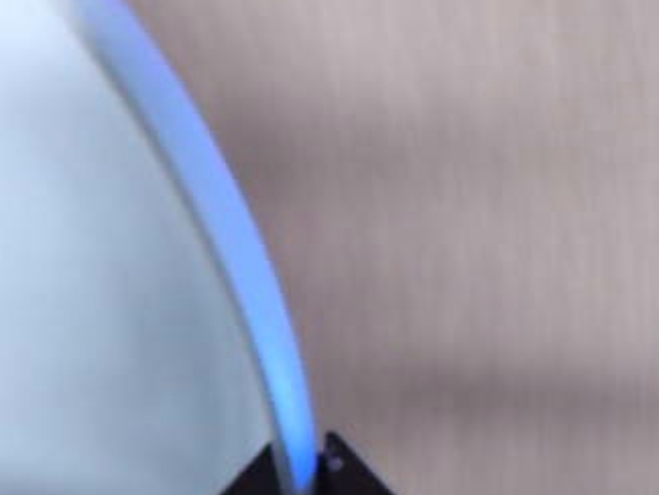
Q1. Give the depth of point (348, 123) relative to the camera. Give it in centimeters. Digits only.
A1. 31.8

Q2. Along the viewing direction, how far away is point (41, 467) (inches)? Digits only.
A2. 6.3

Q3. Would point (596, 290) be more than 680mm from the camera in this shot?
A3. Nope.

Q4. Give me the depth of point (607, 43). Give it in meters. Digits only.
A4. 0.280

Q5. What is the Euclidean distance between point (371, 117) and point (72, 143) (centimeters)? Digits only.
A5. 19.0

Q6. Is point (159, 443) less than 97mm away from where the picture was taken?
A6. Nope.

